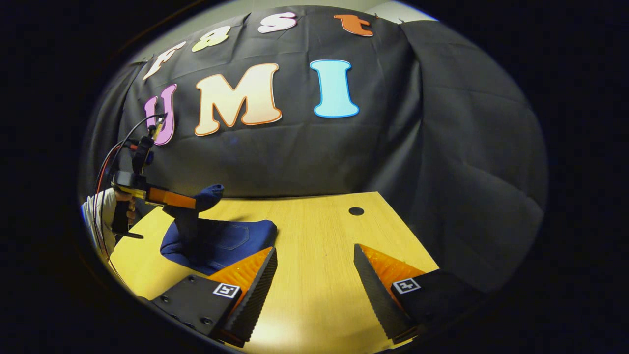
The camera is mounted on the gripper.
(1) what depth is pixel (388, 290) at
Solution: 6.5 centimetres
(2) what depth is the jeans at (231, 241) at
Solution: 35.9 centimetres
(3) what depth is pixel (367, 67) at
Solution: 46.1 centimetres
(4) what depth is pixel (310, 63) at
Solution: 46.2 centimetres
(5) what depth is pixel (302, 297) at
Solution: 23.0 centimetres
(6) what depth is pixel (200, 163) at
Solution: 56.8 centimetres
